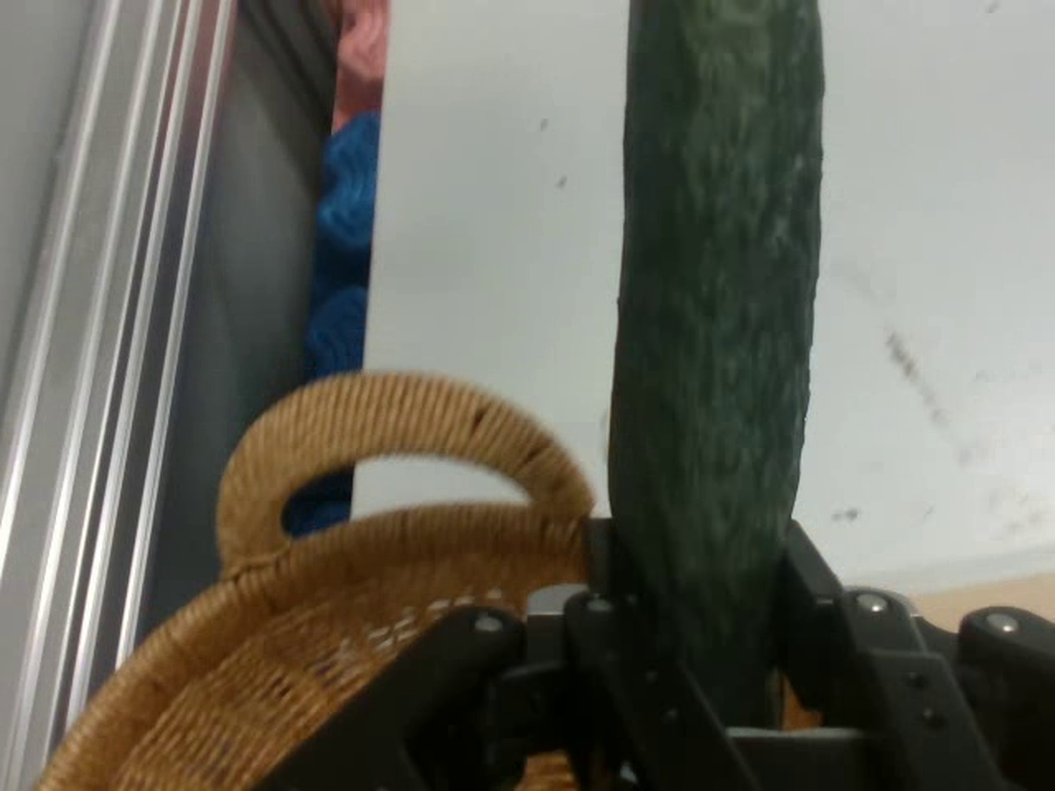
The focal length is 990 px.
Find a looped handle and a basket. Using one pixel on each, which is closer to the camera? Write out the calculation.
Looped handle: pixel (342, 421), depth ≈ 25.8 cm
Basket: pixel (305, 617), depth ≈ 31.2 cm
Comparison: 25.8 < 31.2
Closer: looped handle
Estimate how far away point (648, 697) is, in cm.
10.8
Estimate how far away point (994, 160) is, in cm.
40.9
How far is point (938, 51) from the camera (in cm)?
43.4
